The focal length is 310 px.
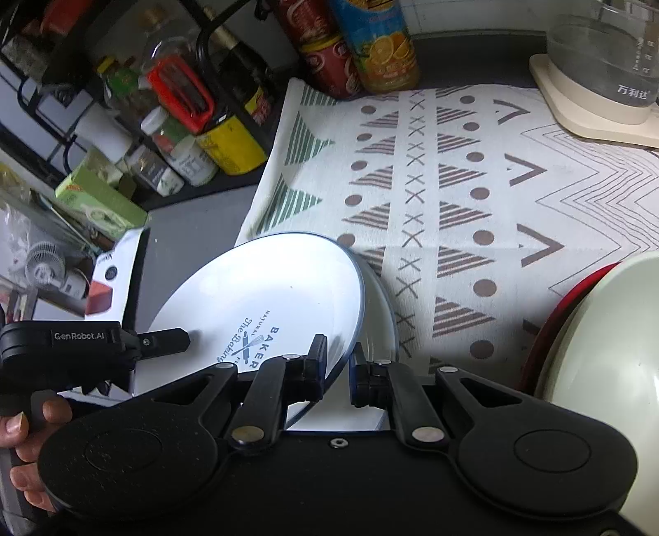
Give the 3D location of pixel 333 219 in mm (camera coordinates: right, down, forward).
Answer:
(-5, -50, 291)

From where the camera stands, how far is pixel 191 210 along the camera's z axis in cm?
40.2

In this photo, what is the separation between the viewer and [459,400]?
6.7 cm

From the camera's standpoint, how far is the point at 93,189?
349mm

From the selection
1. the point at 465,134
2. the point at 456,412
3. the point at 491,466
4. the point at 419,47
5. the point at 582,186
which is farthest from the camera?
the point at 419,47

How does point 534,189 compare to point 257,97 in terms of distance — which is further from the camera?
point 257,97

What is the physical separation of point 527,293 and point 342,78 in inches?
13.22

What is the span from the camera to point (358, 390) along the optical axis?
95 mm

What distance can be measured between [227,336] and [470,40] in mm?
442

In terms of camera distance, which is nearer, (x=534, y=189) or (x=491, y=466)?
(x=491, y=466)

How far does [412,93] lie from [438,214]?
0.179 m

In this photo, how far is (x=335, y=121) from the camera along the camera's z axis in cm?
34.9

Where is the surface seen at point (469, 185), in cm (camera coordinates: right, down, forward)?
(11.9, -7.9, 25.3)

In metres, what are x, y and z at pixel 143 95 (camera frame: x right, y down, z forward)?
(-0.264, -0.239, 0.301)

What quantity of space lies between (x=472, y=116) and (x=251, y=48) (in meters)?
0.285

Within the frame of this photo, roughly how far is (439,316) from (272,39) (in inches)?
15.72

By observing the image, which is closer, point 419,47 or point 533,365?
point 533,365

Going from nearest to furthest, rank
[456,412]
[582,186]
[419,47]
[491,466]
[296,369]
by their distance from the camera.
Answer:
[491,466]
[456,412]
[296,369]
[582,186]
[419,47]

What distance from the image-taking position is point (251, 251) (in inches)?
8.55

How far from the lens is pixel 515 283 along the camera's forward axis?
20.5cm

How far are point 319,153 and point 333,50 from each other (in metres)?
0.141

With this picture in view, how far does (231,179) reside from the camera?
14.11 inches

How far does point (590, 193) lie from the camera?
0.201m
